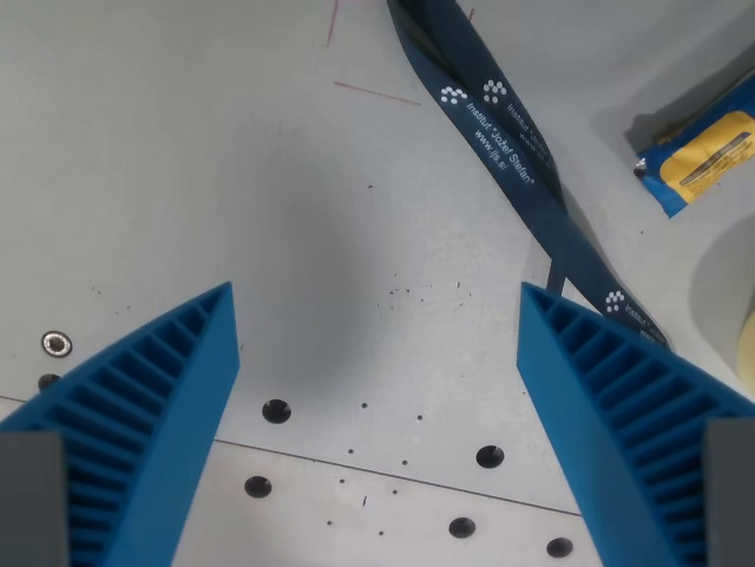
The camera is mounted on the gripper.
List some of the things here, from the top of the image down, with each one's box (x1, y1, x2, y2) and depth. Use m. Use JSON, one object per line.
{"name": "dark blue lanyard", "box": [388, 0, 668, 347], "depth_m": 0.349}
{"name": "blue yellow snack wrapper", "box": [636, 72, 755, 217], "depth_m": 0.353}

